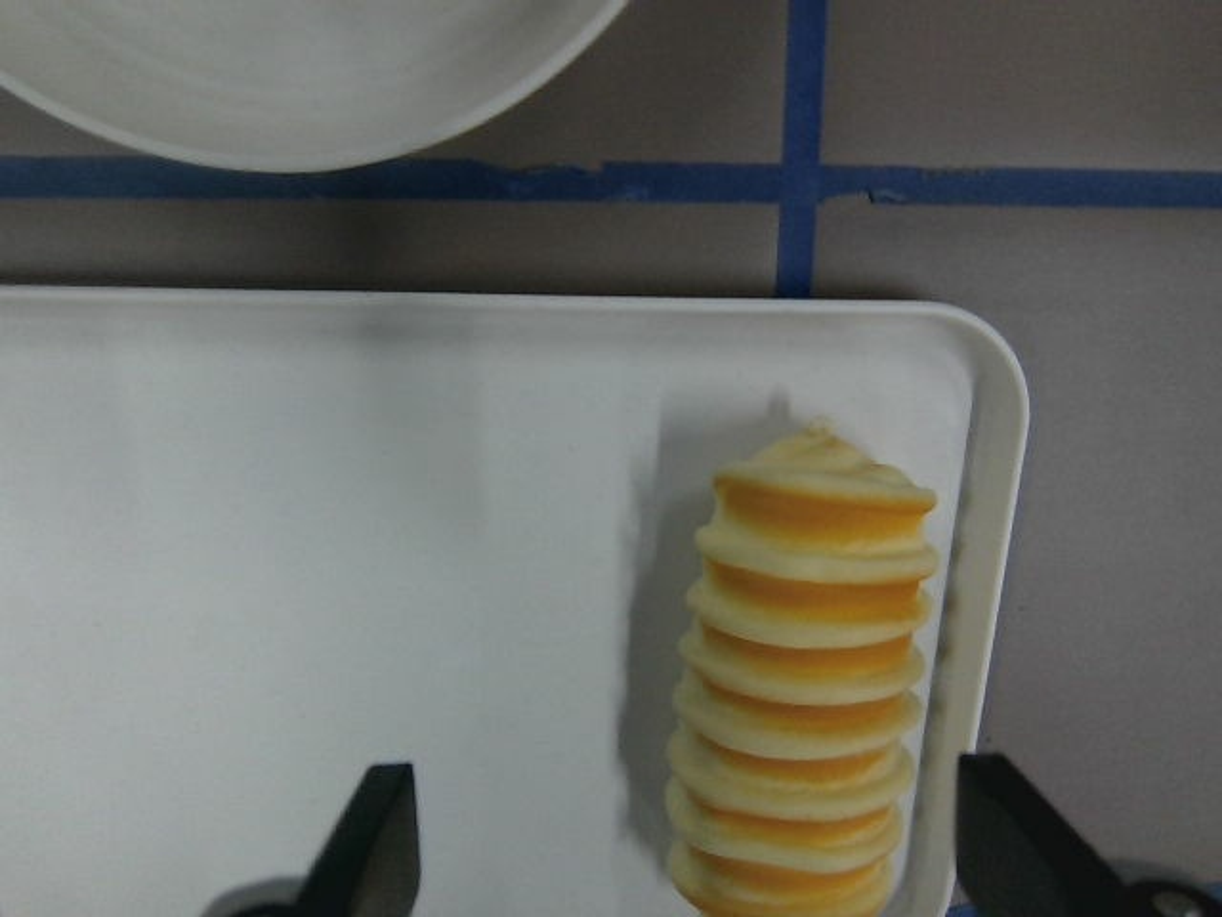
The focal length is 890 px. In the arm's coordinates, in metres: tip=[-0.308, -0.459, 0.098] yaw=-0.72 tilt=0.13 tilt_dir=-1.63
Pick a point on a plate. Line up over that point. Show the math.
Plate: pixel (325, 535)
Spot straight below the gripper: (628, 587)
Offset right in the picture ~ -0.083 m
Offset up in the picture ~ 0.020 m
Picture right, in the arm's axes = (cos(yaw), sin(yaw)) = (cos(-0.72), sin(-0.72)) = (0.752, -0.659)
Picture up, in the arm's axes = (-sin(yaw), cos(yaw)) = (0.659, 0.752)
Move = offset right * picture right + offset up * picture up = -0.083 * (0.752, -0.659) + 0.020 * (0.659, 0.752) = (-0.049, 0.070) m
Goal = tip + move = (-0.308, -0.459) + (-0.049, 0.070) = (-0.357, -0.389) m
Length of the move = sqrt((-0.049)**2 + 0.070**2) = 0.085 m
Already lined up (within 0.02 m)? 0.085 >= 0.02, so no
